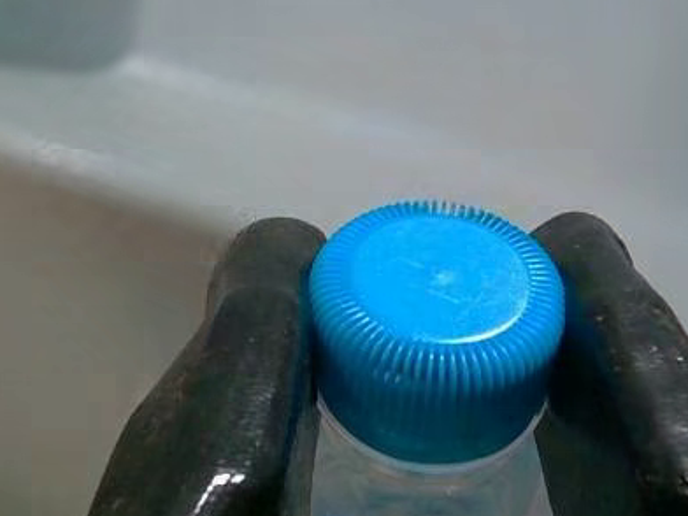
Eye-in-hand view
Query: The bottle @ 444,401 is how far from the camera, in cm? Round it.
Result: 7 centimeters
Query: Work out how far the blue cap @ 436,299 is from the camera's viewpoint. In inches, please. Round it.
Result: 3 inches
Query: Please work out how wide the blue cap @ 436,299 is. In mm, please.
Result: 26 millimeters
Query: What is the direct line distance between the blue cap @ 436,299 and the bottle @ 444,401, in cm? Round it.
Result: 1 centimeter
